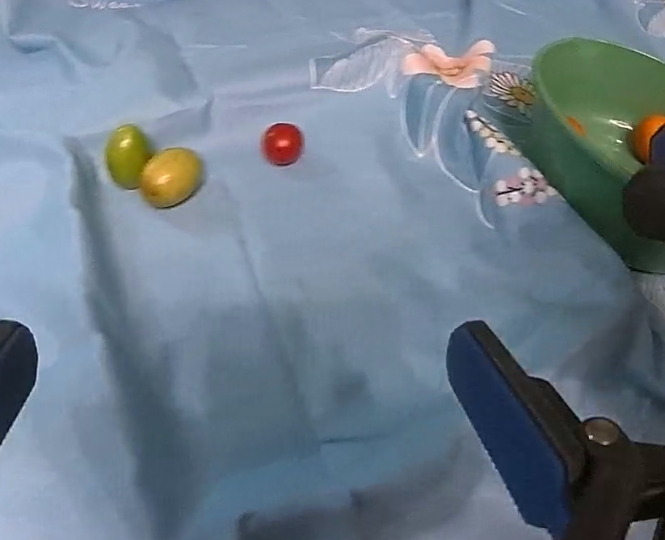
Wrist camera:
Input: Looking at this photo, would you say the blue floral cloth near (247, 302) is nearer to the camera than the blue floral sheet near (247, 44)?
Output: yes
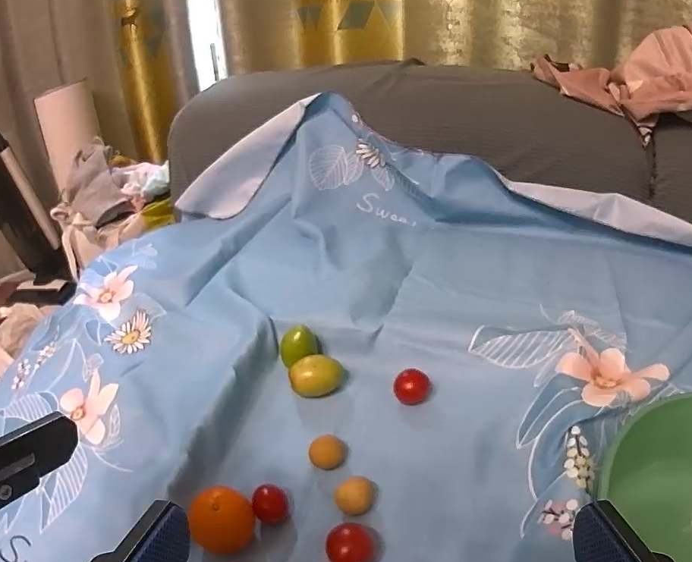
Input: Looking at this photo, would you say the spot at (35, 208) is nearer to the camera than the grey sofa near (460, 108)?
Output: no
